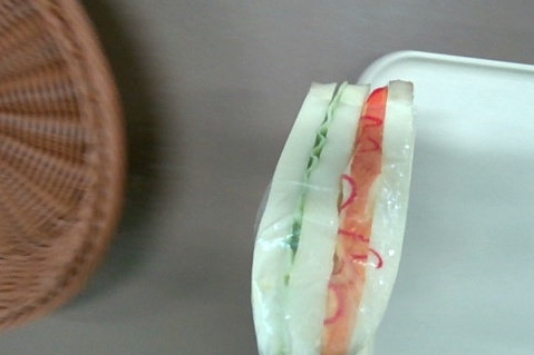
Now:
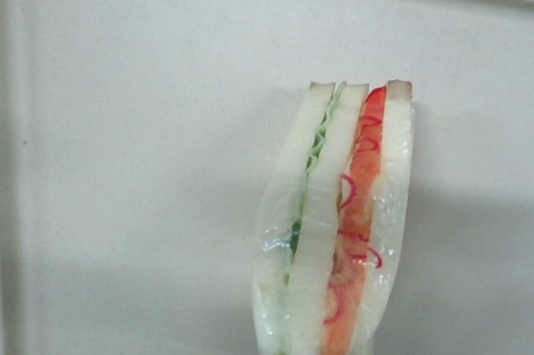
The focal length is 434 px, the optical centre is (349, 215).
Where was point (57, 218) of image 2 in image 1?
hidden
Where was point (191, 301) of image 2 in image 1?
[470, 317]
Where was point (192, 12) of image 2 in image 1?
[505, 109]
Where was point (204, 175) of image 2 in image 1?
[495, 226]
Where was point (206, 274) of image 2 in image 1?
[485, 298]
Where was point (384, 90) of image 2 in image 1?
moved
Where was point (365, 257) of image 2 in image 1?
moved
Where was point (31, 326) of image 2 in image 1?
hidden
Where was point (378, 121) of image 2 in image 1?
moved
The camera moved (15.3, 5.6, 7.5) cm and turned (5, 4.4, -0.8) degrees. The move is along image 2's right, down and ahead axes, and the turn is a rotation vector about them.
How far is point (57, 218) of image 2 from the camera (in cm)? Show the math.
Match in image 1: hidden, so can't triangulate
Depth by eye: about 23.1 cm
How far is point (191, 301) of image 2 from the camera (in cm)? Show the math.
Match in image 1: (470, 317)
Lens distortion: small
With the camera's turn undone = (470, 317) rotated by (-5, -4.4, 0.8) degrees = (436, 357)
Parallax in x = 436 - 191 = 245 px
Pixels from centre = 436 - 349 = 87 px
Depth = (focal length * move right - pixels from centre * move ahead) / parallax = (434 * 15.3 - 87 * 7.5) / 245 = (6640.2 - 652.5) / 245 = 5987.7 / 245 = 24.4 cm
